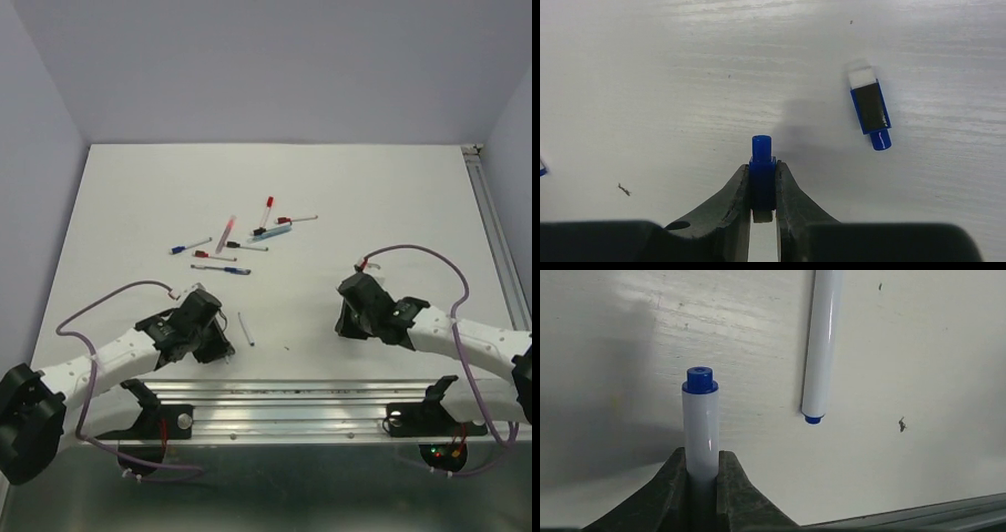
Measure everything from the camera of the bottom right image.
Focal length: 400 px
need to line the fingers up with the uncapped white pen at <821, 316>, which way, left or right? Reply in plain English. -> To grasp the uncapped white pen at <821, 316>, the jaws have to slide right.
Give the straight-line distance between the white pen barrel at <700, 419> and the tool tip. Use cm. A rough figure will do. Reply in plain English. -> Measured at the fingertips, my distance to the white pen barrel at <700, 419> is 5 cm.
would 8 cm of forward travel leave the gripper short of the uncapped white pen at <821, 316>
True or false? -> false
